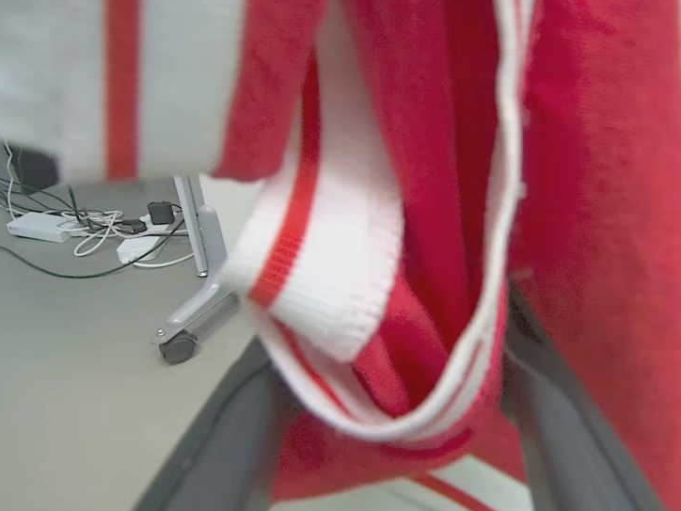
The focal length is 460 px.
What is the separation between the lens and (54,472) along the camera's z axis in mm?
723

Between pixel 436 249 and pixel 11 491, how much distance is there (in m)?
0.859

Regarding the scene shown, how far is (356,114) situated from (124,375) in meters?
0.932

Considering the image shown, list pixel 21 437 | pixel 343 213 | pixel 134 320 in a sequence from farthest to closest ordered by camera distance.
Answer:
pixel 134 320 → pixel 21 437 → pixel 343 213

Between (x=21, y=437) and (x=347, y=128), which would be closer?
(x=347, y=128)

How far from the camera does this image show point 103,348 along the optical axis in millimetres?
972

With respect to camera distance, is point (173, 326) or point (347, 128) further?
point (173, 326)

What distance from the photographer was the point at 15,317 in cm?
109.7

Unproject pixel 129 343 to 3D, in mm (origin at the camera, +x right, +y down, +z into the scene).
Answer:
(-416, 176, 974)

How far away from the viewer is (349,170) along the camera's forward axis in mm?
82

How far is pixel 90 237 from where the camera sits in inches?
55.74

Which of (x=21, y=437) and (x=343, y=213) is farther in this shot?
(x=21, y=437)

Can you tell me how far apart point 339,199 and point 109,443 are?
824 millimetres

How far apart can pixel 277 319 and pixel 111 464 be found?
783mm

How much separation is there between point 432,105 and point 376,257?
0.091 ft

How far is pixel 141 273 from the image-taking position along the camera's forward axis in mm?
1223

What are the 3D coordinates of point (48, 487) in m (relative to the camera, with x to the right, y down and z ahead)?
(-0.416, 0.333, 0.701)

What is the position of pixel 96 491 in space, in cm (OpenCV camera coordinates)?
(-34.2, 33.3, 68.6)

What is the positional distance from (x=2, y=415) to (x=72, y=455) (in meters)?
0.190

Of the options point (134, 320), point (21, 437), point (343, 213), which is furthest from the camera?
point (134, 320)

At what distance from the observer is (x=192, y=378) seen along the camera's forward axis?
0.865m

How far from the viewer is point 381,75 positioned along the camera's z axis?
78 mm

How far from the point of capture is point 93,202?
1709 millimetres
